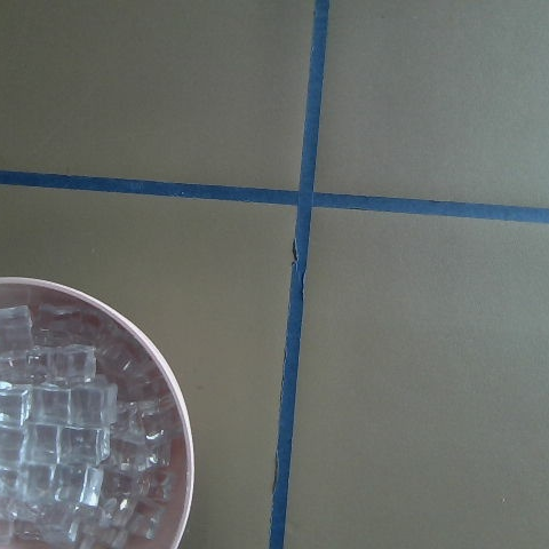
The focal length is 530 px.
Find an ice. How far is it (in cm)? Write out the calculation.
Pixel: (6, 400)
Edges: (6, 423), (7, 382)
Size in pixels = sqrt((7 - 6)^2 + (423 - 382)^2) = 41 px
Physical size: about 2.5 cm
Distance from the camera = focal length * physical size / size in pixels = 530 * 2.5 / 41 = 32.3 cm
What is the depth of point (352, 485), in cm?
36.8
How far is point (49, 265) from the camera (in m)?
0.39
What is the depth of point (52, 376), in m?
0.33
